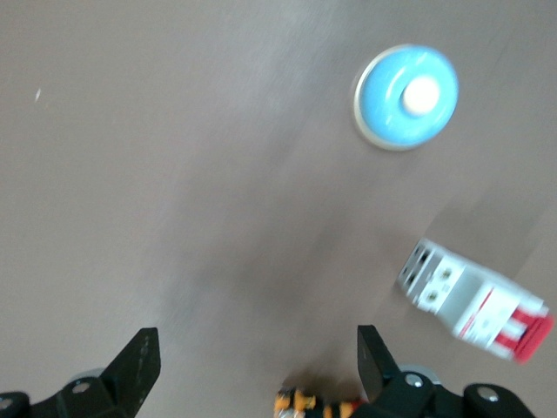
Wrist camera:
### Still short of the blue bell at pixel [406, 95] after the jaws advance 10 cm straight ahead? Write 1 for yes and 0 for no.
0

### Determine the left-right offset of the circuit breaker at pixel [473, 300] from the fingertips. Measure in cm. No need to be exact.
13 cm to the right.

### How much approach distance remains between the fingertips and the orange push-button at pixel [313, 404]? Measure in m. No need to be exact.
0.09 m.

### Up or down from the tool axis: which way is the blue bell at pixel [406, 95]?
Up.

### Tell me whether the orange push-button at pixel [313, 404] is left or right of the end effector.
Right.

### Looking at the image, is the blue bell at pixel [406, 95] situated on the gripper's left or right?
Right.

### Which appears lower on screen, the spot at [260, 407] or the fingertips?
The spot at [260, 407].

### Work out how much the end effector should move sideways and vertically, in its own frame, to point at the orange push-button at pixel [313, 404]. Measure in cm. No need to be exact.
4 cm to the right and 11 cm down.

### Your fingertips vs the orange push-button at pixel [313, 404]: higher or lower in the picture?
Higher.

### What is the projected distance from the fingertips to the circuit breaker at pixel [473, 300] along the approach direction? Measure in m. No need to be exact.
0.04 m.

